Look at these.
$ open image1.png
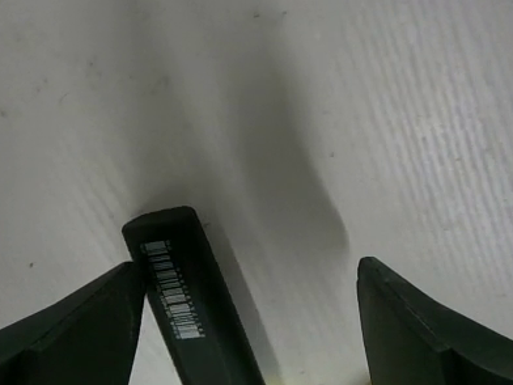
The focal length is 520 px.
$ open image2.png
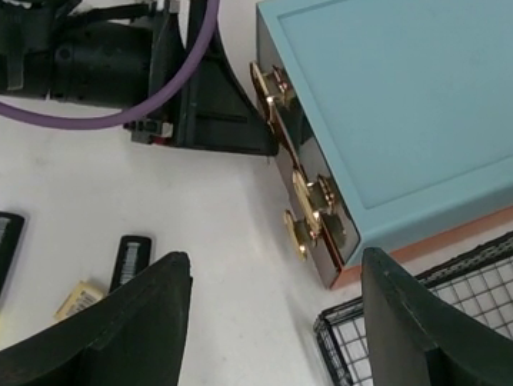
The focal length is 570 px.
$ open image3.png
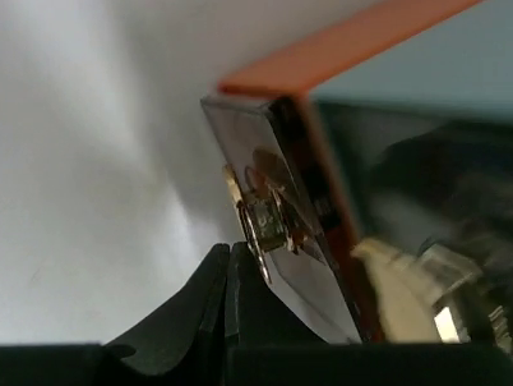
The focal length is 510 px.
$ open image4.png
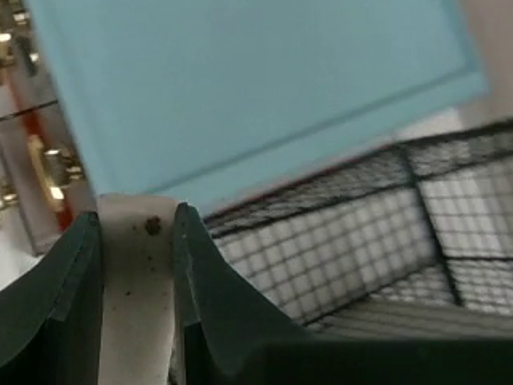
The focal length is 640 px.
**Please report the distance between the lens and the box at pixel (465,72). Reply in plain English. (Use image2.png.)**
The photo places the box at pixel (465,72) at a depth of 33.1 centimetres.

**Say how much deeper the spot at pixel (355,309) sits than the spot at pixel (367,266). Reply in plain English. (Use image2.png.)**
The additional distance from the camera to the spot at pixel (355,309), beyond the spot at pixel (367,266), is 29.4 centimetres.

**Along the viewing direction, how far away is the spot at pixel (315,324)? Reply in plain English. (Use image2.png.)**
The spot at pixel (315,324) sits 40.2 centimetres from the camera.

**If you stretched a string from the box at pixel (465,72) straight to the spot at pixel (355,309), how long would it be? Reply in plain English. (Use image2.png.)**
The distance from the box at pixel (465,72) to the spot at pixel (355,309) is 19.2 centimetres.

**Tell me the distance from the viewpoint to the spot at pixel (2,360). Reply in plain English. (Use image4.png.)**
In camera coordinates, the spot at pixel (2,360) has a depth of 6.3 centimetres.

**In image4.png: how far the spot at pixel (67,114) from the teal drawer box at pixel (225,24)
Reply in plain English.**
As the crow flies, the spot at pixel (67,114) to the teal drawer box at pixel (225,24) is 9.0 centimetres.

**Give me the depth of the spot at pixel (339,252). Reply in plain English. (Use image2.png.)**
The spot at pixel (339,252) has a depth from the camera of 35.3 centimetres.

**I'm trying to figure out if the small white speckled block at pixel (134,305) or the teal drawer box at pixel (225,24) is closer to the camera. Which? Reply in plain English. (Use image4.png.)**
Comparing the small white speckled block at pixel (134,305) and the teal drawer box at pixel (225,24), the smaller distance from the camera belongs to the small white speckled block.

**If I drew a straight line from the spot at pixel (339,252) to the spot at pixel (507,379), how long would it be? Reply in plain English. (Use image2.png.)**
The distance separating the spot at pixel (339,252) and the spot at pixel (507,379) is roughly 29.2 centimetres.

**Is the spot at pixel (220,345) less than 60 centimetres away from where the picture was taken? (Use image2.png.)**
Yes.

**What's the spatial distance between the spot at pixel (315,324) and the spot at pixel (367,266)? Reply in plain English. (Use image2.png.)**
The distance separating the spot at pixel (315,324) and the spot at pixel (367,266) is roughly 28.4 centimetres.

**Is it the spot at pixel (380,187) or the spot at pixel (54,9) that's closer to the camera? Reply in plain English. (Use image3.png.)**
Out of the spot at pixel (380,187) and the spot at pixel (54,9), closest to the camera is the spot at pixel (380,187).

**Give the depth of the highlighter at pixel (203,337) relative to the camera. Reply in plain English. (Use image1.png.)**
The highlighter at pixel (203,337) lies at roughly 15.2 centimetres from the camera.

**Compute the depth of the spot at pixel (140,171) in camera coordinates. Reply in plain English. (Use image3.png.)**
Looking through the camera, the spot at pixel (140,171) is about 18.0 centimetres away.

